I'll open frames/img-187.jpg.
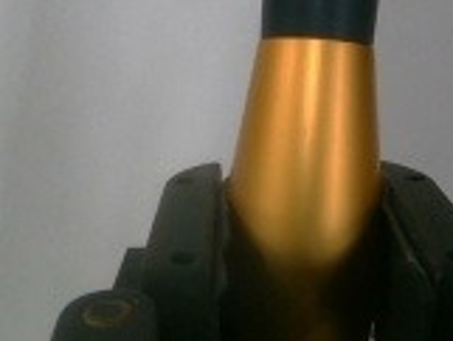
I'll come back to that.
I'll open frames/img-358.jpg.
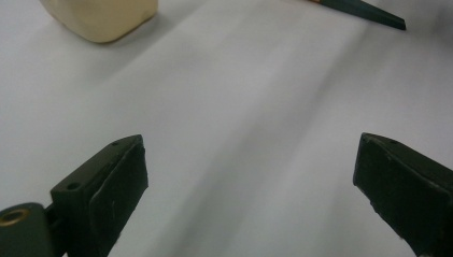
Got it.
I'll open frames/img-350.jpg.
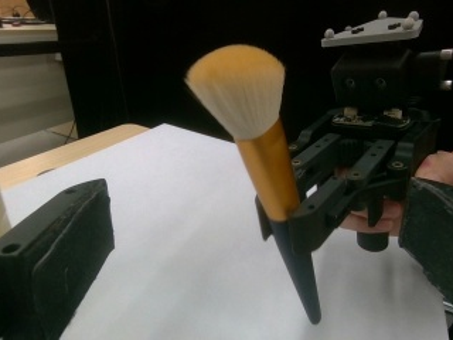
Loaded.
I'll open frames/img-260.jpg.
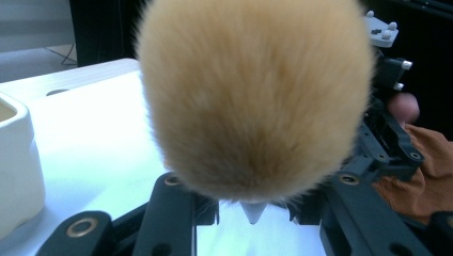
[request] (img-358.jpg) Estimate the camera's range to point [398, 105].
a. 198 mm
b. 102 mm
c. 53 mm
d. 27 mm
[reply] a
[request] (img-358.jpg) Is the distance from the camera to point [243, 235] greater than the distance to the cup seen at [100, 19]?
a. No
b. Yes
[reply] a
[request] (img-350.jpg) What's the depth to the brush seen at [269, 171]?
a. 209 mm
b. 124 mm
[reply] b
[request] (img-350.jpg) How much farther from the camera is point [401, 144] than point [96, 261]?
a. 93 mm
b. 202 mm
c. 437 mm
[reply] a
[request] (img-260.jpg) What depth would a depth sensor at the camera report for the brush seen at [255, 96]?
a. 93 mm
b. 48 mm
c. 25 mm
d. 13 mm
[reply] b
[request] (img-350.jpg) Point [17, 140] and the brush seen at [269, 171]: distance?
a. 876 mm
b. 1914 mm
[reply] b
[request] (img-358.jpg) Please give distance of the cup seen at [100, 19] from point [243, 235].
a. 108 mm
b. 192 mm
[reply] b
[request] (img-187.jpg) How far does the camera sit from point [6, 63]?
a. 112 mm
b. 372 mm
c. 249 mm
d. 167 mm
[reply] d
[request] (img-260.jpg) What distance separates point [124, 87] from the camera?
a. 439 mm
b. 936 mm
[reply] a
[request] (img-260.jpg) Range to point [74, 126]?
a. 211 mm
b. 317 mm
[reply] b
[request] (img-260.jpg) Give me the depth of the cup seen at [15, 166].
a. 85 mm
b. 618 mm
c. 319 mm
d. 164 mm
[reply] d
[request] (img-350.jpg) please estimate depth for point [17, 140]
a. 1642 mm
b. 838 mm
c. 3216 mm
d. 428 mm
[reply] a
